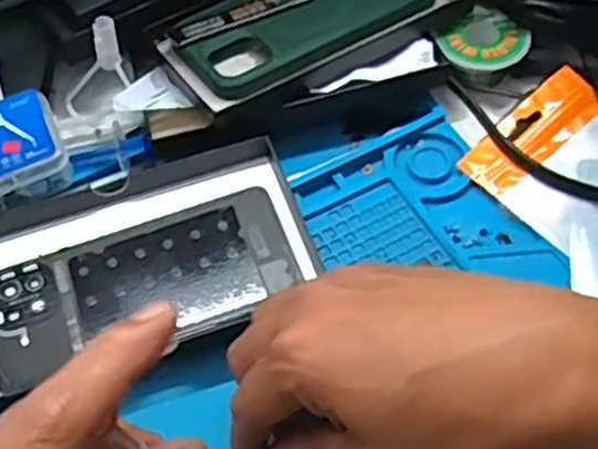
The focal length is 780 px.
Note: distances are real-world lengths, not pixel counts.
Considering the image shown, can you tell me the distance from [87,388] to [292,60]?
0.270 meters

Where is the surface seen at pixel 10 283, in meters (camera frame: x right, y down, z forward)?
(-0.150, 0.031, 0.398)

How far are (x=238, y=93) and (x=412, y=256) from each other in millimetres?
134

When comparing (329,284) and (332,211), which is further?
(332,211)

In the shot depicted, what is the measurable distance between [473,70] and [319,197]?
12.0cm

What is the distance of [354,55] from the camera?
45.5 centimetres

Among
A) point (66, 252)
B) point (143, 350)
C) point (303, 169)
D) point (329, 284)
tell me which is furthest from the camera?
point (303, 169)

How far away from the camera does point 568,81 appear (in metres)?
0.454

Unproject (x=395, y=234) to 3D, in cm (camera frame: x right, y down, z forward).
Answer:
(5.2, 0.6, 42.8)

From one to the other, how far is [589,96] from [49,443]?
35.4 cm

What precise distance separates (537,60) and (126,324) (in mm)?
342

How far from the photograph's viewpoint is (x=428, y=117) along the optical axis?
1.516ft

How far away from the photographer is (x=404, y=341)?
266 millimetres

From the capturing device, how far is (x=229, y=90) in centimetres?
44.4

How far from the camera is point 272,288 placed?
0.386 m

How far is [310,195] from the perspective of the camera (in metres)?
0.440

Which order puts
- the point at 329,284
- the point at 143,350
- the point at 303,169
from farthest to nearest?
the point at 303,169 → the point at 329,284 → the point at 143,350

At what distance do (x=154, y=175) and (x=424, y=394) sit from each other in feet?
0.722

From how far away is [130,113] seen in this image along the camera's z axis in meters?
0.444

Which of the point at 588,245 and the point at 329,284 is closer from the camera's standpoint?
the point at 329,284

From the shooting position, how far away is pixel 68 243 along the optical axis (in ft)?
1.342

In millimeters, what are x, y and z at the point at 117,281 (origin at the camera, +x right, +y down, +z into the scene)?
(-93, 29, 395)
